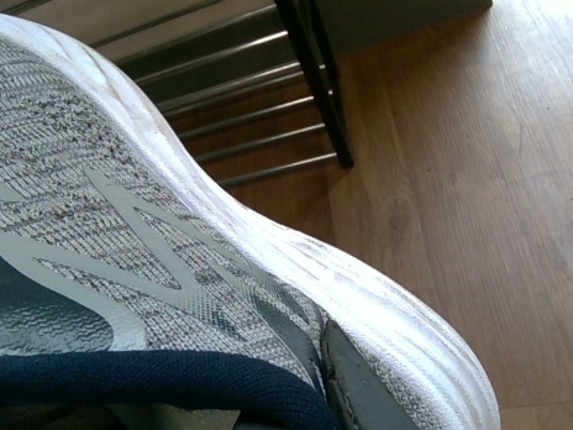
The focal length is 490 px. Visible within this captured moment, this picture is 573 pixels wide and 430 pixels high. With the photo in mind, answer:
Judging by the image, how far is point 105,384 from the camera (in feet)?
0.21

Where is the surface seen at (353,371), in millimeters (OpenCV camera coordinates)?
(11, 25, 78)

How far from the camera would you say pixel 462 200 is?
60.6 cm

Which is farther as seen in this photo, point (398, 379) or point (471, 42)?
point (471, 42)

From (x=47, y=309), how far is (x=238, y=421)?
0.03 meters

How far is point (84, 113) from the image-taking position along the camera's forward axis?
0.15 metres

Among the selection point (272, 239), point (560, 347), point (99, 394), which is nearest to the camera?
point (99, 394)

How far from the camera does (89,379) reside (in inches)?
2.46

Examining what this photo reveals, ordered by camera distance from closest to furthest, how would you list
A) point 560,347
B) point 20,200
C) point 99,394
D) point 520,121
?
point 99,394, point 20,200, point 560,347, point 520,121

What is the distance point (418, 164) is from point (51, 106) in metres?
0.56

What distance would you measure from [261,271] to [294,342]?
0.088 feet

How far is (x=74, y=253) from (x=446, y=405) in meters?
0.08

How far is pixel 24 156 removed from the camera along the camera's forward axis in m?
0.12

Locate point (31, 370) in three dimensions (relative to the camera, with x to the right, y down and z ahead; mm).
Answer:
(-34, 20, 63)

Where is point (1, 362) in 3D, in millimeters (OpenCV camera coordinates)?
(-38, 20, 64)

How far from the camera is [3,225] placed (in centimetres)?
9.0

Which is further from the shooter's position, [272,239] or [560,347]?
[560,347]

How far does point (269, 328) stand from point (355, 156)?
0.62 metres

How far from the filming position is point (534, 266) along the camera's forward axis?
546 mm

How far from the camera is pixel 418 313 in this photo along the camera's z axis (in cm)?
13.0

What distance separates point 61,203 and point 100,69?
9.6 cm

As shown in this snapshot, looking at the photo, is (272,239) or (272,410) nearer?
(272,410)

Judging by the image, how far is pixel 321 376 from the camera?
0.261 ft
